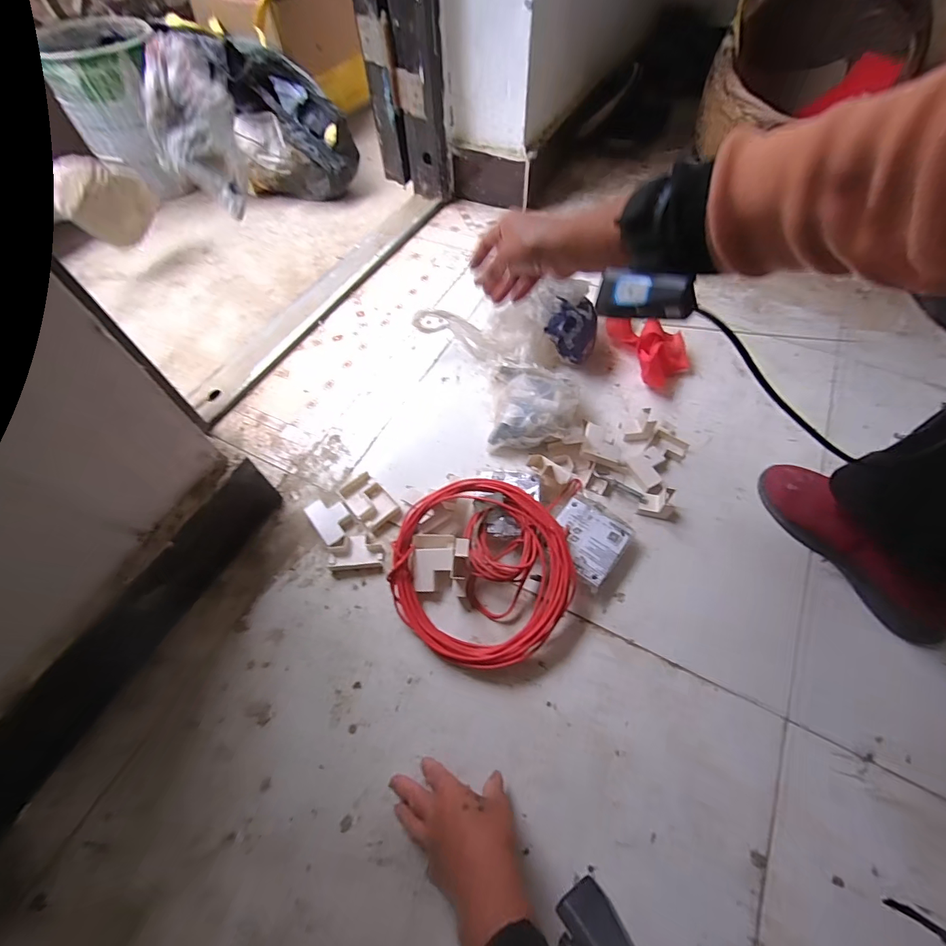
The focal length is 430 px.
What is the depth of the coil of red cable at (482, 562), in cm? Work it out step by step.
Edges: (480, 478), (480, 669)
Real span ~ 22.6 cm
Span in pixels = 669 - 478 = 191 px
Distance from the camera = focal length * real span / span in pixels = 430 * 22.6 / 191 = 50.9 cm
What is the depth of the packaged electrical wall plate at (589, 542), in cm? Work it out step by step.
Edges: (556, 515), (617, 563)
Real span ~ 9.8 cm
Span in pixels = sqrt((617 - 556)**2 + (563 - 515)**2) = 78 px
Distance from the camera = focal length * real span / span in pixels = 430 * 9.8 / 78 = 54.0 cm
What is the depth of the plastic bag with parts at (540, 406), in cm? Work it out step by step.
Edges: (494, 406), (580, 406)
Real span ~ 12.9 cm
Span in pixels = 580 - 494 = 86 px
Distance from the camera = focal length * real span / span in pixels = 430 * 12.9 / 86 = 64.5 cm
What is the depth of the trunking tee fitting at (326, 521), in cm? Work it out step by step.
Edges: (313, 502), (342, 545)
Real span ~ 7.0 cm
Span in pixels = sqrt((342 - 313)**2 + (545 - 502)**2) = 52 px
Distance from the camera = focal length * real span / span in pixels = 430 * 7.0 / 52 = 57.9 cm
